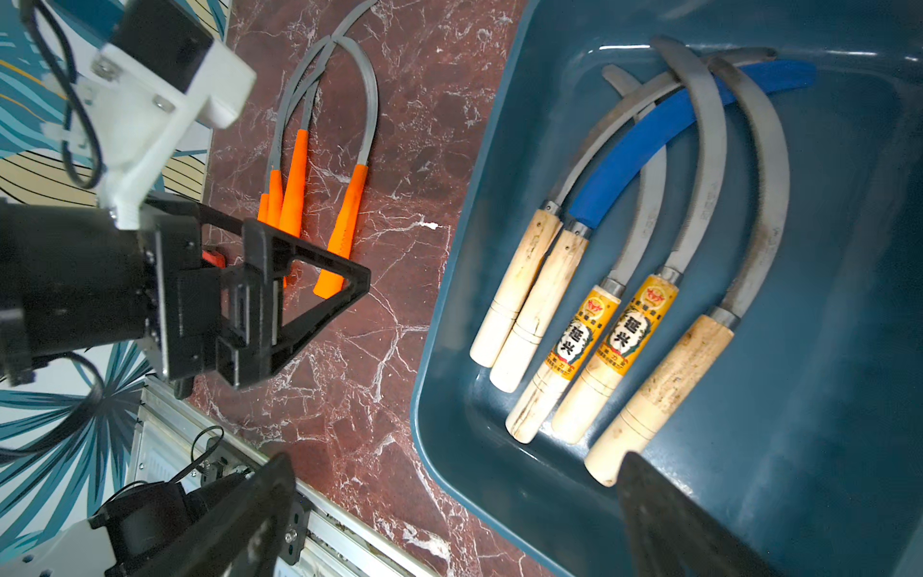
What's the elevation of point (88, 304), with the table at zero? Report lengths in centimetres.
22.9
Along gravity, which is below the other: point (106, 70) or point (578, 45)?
point (578, 45)
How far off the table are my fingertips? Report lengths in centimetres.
19.4
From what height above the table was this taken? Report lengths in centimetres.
28.3
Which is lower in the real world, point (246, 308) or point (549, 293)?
point (549, 293)
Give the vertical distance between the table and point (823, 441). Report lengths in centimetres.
1.6
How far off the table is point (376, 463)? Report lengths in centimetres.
0.0
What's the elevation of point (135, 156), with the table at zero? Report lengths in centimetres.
21.8
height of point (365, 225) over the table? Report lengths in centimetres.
0.0
